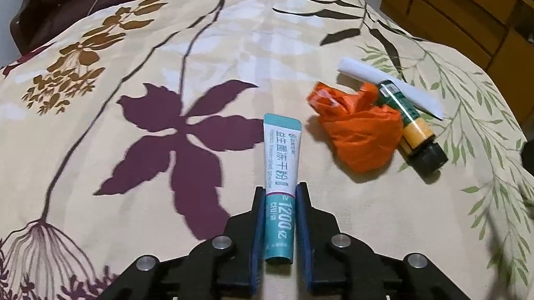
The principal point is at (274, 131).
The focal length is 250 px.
Prompt: Taking the camera as the origin, where is the white-and-teal tube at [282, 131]? Express it as x, y, z in m along x right, y down, z forward.
Response: (0.001, -0.001, 0.144)

